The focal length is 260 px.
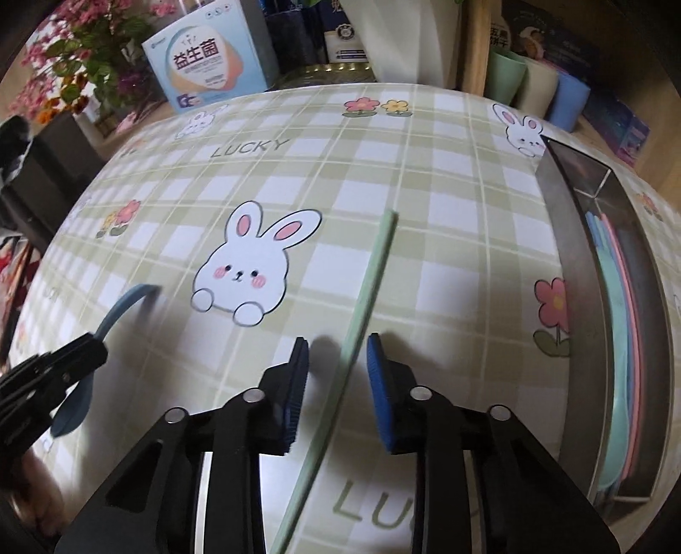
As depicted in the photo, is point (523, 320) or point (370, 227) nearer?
point (523, 320)

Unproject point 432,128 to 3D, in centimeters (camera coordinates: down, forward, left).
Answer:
(-15.7, 22.1, -9.8)

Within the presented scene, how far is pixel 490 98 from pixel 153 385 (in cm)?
49.3

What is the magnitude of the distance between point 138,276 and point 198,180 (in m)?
0.11

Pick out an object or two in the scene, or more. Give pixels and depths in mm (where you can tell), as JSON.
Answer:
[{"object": "green chopstick", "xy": [366, 298], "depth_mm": 142}, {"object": "metal tray", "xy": [579, 298]}]

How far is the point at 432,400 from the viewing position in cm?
7.4

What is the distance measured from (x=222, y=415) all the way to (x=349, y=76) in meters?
0.55

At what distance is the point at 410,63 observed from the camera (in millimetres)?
249

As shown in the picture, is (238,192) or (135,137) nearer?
(238,192)

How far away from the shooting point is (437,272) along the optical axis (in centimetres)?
14.4

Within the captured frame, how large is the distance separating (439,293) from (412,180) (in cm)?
9.5

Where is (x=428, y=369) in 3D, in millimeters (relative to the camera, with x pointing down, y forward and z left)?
(43, 120, -46)

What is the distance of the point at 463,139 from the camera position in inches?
8.20

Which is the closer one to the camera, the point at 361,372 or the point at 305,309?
the point at 361,372

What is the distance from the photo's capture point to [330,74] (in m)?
0.41

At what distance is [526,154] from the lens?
193 mm

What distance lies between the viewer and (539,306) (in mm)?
124

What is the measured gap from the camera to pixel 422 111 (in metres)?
0.24
